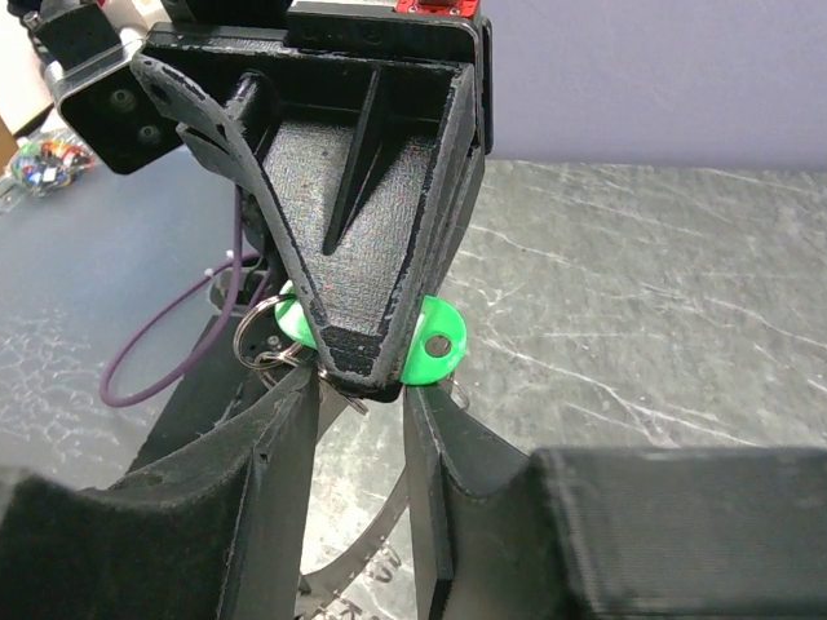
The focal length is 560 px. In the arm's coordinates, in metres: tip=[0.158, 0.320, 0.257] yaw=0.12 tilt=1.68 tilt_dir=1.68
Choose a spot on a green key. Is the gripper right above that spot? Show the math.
Green key: pixel (429, 346)
Where the gripper would land: (362, 377)
Gap right in the image ≈ 0.019 m
Gap up in the image ≈ -0.004 m
Image right, in the arm's axes = (cos(yaw), sin(yaw)) = (cos(0.12), sin(0.12)) = (0.993, 0.120)
Image up, in the arm's axes = (-sin(yaw), cos(yaw)) = (-0.120, 0.993)
Move = gap right * image right + gap up * image up = 0.019 * (0.993, 0.120) + (-0.004) * (-0.120, 0.993) = (0.019, -0.002) m
Target = tip + move = (0.158, 0.320) + (0.019, -0.002) = (0.177, 0.318) m
Length of the move = sqrt(0.019^2 + (-0.002)^2) = 0.019 m
Lined up (within 0.02 m)? 0.019 < 0.02, so yes
